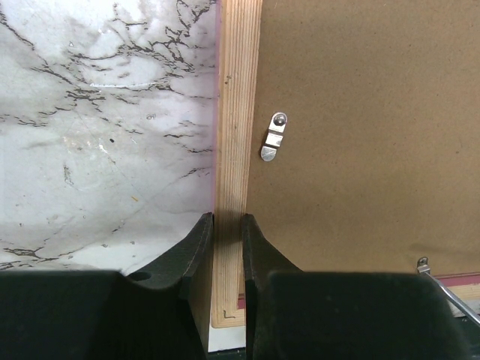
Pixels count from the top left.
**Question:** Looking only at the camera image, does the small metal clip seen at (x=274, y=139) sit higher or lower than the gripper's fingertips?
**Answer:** higher

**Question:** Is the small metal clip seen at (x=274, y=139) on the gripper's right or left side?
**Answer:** right

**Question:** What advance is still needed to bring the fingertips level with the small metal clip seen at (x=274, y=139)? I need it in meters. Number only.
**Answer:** 0.023

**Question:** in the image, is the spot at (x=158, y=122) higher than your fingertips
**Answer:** yes

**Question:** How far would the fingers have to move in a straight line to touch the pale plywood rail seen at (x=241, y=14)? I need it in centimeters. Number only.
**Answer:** 9.1

